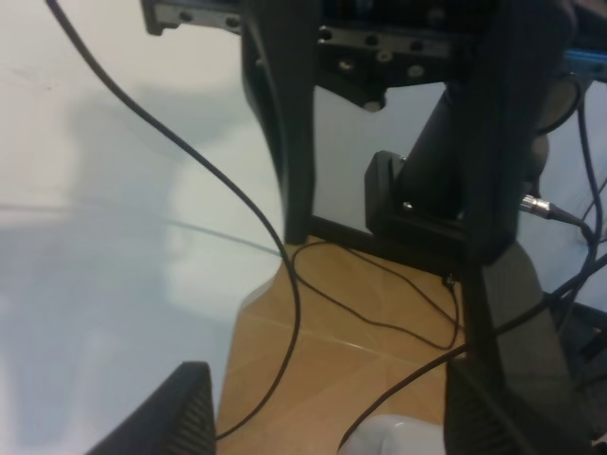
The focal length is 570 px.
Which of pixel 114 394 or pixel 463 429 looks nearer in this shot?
pixel 463 429

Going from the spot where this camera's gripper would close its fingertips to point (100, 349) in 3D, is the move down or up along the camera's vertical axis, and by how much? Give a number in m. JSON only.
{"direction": "down", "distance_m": 0.026}

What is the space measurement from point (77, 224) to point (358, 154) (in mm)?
349

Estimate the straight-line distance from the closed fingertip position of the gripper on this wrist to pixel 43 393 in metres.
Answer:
0.181

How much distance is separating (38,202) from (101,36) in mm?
172

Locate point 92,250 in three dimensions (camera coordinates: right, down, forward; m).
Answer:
(-0.115, 0.010, 0.309)

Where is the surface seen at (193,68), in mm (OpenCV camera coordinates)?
(-91, -128, 455)

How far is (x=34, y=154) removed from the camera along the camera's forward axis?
13.39 inches

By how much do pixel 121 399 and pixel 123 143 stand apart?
177 mm

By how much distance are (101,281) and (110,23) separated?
242mm

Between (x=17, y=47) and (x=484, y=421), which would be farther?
(x=17, y=47)

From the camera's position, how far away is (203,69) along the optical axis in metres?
0.461

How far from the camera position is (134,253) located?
31.7 centimetres

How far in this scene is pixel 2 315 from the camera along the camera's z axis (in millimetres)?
267

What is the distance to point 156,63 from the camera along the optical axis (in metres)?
0.441

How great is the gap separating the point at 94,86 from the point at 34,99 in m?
0.044

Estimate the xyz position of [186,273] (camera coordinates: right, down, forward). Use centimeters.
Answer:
(-6.8, 2.4, 32.0)

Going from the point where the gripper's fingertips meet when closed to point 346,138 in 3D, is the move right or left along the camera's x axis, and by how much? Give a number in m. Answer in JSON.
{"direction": "right", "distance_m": 0.036}

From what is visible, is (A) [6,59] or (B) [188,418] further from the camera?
(A) [6,59]

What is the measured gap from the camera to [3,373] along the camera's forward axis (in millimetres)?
251

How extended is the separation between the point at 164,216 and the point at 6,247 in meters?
0.086

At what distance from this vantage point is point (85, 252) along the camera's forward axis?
307 millimetres

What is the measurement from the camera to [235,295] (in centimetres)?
32.2

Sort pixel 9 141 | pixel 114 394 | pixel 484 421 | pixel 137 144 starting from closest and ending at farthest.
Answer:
1. pixel 484 421
2. pixel 114 394
3. pixel 9 141
4. pixel 137 144

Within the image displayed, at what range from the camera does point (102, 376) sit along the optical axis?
26.7 centimetres

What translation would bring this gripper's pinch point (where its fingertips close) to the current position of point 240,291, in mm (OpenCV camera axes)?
(-42, 4, 202)

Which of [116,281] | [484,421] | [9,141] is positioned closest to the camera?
[484,421]
